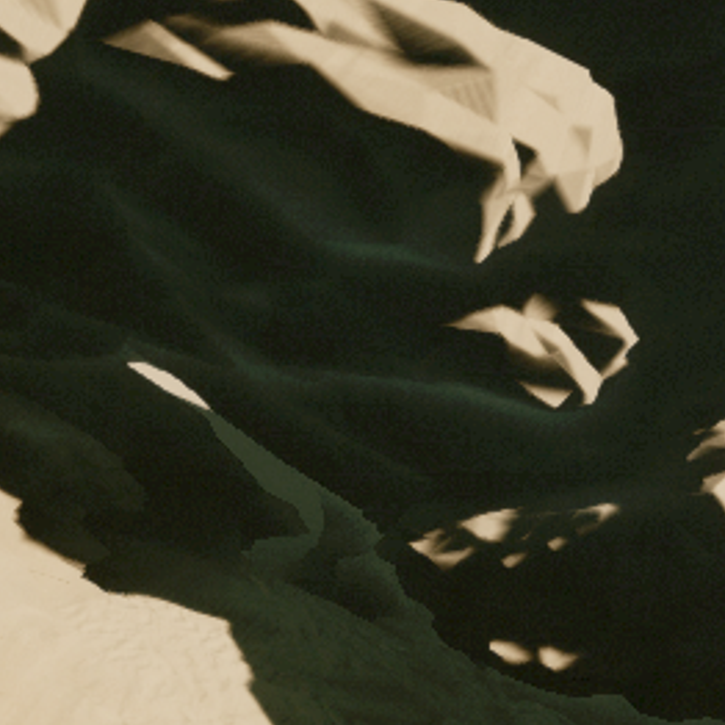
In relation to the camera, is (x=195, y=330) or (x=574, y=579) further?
(x=195, y=330)

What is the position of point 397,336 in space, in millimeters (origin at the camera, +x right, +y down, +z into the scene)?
(693, -506, 15562)

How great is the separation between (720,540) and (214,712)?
834 centimetres

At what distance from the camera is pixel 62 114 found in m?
13.0

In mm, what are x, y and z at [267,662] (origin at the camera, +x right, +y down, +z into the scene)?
(-1513, 5232, 16886)

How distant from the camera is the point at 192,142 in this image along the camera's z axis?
1401 centimetres

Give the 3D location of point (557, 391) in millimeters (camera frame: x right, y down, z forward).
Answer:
(3435, 476, 15101)

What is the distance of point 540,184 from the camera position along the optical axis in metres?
12.5

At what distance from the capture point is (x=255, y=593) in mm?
19040

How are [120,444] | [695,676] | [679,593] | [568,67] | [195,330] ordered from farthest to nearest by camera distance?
[120,444]
[195,330]
[679,593]
[695,676]
[568,67]

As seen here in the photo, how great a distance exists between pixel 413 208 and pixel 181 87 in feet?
11.9

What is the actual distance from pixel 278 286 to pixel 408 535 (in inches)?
213

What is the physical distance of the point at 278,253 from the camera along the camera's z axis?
14768 millimetres

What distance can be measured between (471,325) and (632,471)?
5.91 metres

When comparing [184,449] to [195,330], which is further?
[184,449]

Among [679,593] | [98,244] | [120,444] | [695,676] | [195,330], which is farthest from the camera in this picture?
[120,444]

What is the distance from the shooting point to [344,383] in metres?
18.4

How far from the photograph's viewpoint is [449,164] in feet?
37.2

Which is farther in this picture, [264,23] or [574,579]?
[574,579]

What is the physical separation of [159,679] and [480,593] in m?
5.11

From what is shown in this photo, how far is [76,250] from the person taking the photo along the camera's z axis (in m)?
15.4

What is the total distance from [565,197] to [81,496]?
10.2m

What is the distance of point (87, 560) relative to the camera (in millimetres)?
16343
